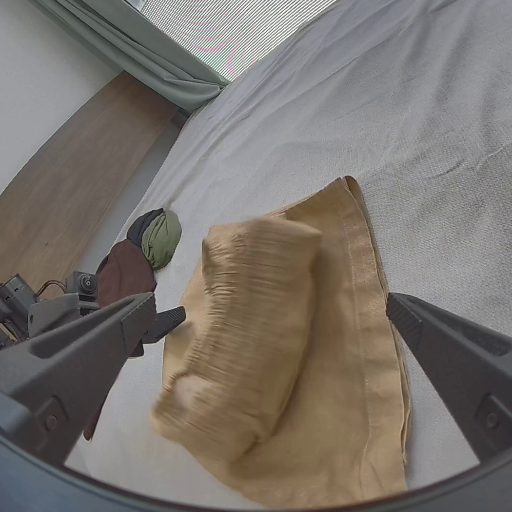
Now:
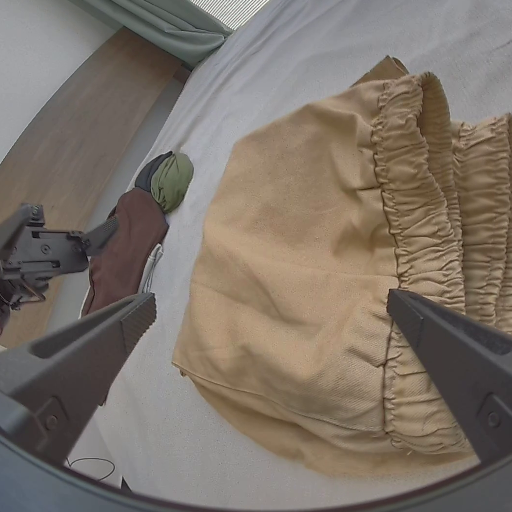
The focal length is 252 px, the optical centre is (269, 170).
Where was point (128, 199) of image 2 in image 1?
[120, 250]
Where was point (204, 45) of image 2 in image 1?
[201, 94]
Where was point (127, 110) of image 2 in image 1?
[123, 154]
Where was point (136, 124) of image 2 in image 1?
[132, 168]
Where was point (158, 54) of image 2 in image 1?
[156, 99]
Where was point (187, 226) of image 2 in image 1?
[173, 289]
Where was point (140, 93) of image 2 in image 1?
[137, 137]
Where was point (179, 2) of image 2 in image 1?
[178, 52]
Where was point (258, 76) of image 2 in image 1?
[243, 148]
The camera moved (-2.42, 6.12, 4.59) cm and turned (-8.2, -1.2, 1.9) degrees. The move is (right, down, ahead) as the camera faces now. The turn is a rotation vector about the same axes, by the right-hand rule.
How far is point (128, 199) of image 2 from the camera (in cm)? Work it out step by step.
Match in image 1: (120, 250)
Lens distortion: too large to triangulate
Estimated depth ~ 53.2 cm
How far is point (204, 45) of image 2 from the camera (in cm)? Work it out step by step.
Match in image 1: (201, 94)
Lens distortion: too large to triangulate
Estimated depth ~ 116.2 cm
